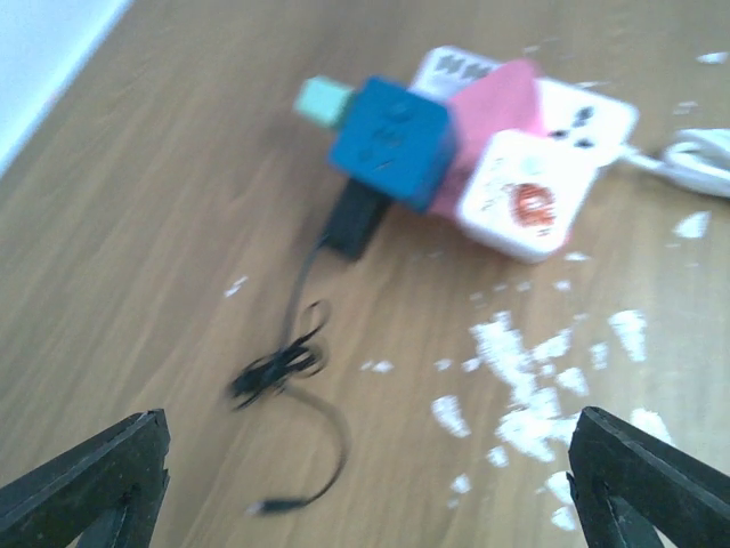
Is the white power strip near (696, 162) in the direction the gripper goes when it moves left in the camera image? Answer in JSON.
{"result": "no"}

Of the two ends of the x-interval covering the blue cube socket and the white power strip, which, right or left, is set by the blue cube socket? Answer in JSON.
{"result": "left"}

